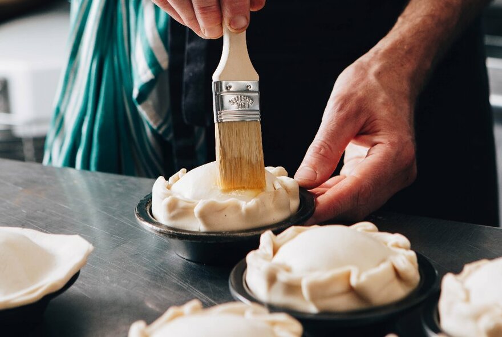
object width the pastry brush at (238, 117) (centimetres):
4
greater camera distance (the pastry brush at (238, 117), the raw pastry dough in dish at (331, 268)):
pastry brush
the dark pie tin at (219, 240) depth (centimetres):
69
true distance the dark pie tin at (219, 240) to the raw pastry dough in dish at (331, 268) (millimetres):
121
